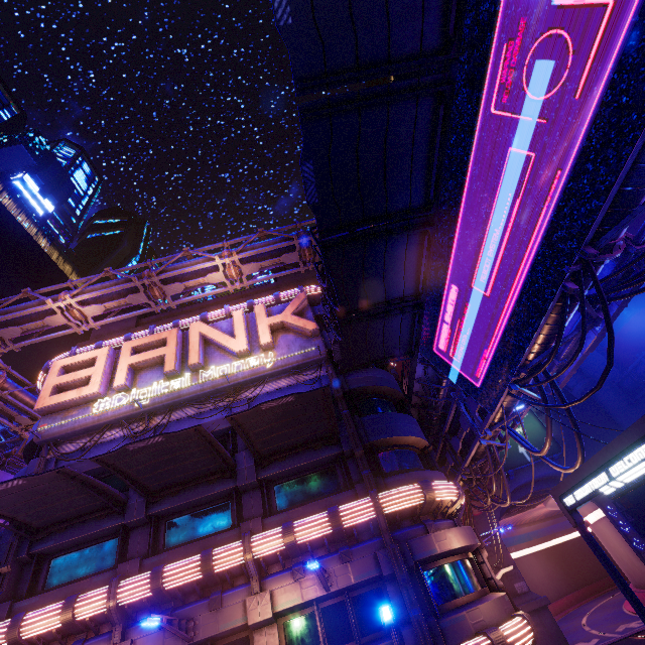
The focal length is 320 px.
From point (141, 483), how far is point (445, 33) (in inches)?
743

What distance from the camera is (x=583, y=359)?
1196 centimetres

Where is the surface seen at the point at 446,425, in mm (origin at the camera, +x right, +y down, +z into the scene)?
(7490, 6216, 19406)

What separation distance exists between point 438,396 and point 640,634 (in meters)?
29.0

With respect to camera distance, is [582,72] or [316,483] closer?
[582,72]

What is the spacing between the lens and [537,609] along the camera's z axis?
25625 millimetres

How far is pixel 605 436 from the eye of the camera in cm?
3409

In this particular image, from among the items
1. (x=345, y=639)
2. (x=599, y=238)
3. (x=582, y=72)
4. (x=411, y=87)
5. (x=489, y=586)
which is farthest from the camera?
(x=489, y=586)

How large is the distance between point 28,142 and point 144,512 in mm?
104838

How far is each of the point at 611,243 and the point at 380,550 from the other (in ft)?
40.7

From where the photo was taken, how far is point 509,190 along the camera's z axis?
8555mm

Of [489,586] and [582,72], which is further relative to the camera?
[489,586]

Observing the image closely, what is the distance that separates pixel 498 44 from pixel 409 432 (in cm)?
1468

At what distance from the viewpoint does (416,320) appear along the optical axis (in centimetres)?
1555

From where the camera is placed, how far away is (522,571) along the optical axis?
171 feet

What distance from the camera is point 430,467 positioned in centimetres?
1656

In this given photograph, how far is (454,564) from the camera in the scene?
12.7 meters

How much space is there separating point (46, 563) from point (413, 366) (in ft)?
63.6

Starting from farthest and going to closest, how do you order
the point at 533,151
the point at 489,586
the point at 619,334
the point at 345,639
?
the point at 619,334
the point at 489,586
the point at 345,639
the point at 533,151

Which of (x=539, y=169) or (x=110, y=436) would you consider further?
(x=110, y=436)

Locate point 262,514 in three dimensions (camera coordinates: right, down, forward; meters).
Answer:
(-2.60, 8.33, 13.99)

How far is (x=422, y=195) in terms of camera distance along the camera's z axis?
11.2m

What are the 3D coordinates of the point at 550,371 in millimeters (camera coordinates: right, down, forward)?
(8886, 1903, 12555)
